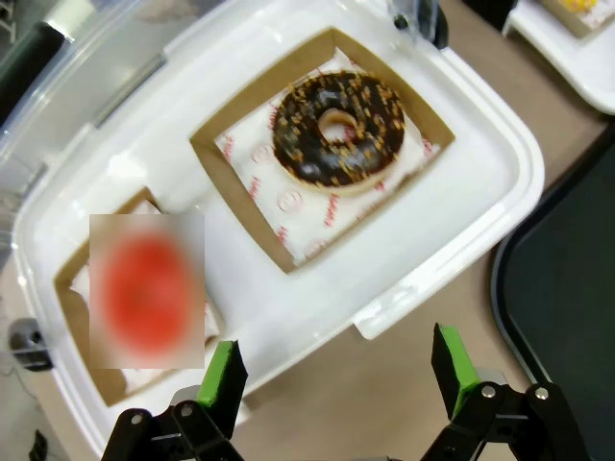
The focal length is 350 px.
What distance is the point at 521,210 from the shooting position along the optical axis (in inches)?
8.03

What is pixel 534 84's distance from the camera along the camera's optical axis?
23.1 centimetres

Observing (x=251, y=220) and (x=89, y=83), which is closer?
(x=251, y=220)

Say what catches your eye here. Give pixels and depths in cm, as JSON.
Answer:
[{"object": "chocolate donut", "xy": [338, 130], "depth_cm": 23.9}, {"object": "red donut", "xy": [147, 289], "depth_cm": 23.0}]

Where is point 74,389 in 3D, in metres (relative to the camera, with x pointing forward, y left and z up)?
(0.261, 0.226, -0.149)

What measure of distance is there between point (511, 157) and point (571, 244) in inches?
3.30

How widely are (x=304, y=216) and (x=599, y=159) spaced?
252 mm

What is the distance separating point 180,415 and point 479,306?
0.208m

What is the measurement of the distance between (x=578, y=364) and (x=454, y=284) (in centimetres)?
12.8

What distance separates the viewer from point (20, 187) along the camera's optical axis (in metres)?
0.300

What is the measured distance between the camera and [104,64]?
255mm

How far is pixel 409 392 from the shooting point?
0.736 feet

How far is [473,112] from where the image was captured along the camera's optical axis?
8.83 inches

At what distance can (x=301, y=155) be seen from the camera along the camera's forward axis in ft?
0.719

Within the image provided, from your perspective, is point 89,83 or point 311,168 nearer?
point 311,168

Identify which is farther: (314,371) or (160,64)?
(160,64)

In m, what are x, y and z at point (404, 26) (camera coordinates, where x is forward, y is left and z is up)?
(0.208, -0.068, 0.147)

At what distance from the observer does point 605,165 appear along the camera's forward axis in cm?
20.9
